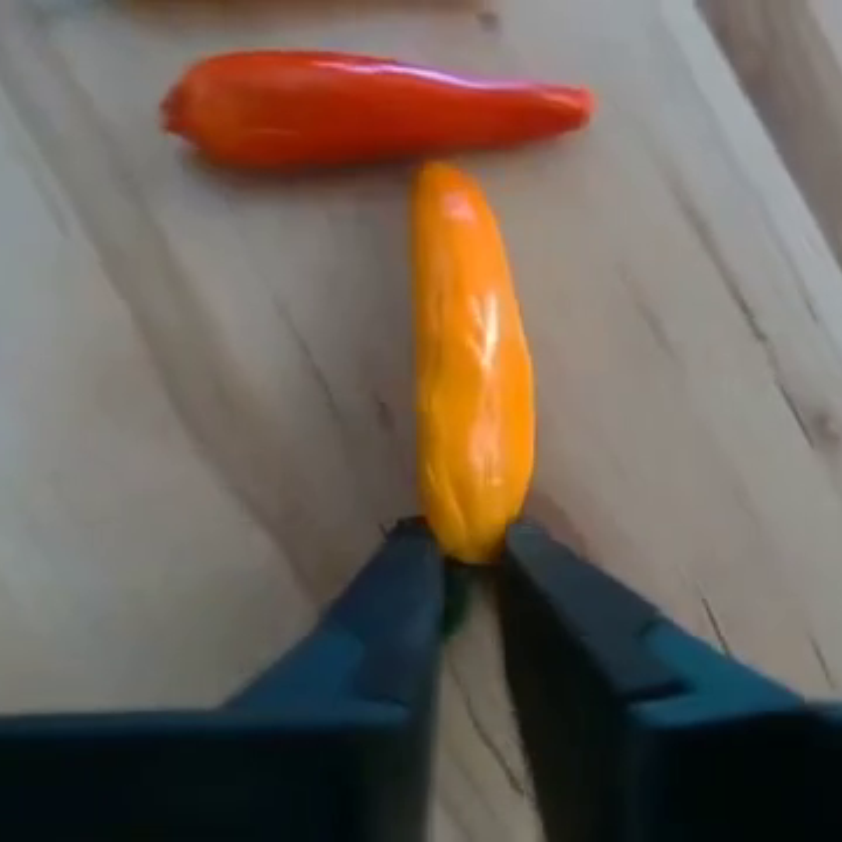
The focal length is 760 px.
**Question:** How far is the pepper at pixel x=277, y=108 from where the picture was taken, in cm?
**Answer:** It's 9.9 cm away.

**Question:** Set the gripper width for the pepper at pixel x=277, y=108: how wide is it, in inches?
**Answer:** Something like 0.5 in.

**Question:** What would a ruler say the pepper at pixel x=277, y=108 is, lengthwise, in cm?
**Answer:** It's 5.9 cm long.

